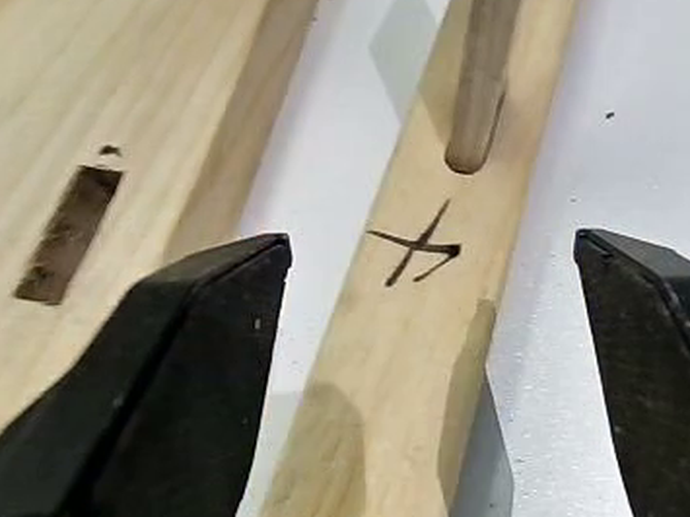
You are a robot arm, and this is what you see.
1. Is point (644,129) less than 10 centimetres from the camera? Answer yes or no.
No
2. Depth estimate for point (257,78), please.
Maybe 17.5 centimetres.
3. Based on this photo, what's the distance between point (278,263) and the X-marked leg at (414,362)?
It comes to 4.4 centimetres.
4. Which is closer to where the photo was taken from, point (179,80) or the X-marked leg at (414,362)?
The X-marked leg at (414,362) is closer to the camera.
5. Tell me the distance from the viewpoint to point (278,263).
Point (278,263) sits about 9.6 centimetres away.
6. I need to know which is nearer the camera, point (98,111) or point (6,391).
Point (6,391) is closer to the camera.
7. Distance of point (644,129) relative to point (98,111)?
Roughly 15.5 centimetres in a straight line.
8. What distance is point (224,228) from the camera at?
Depth: 17.0 centimetres.
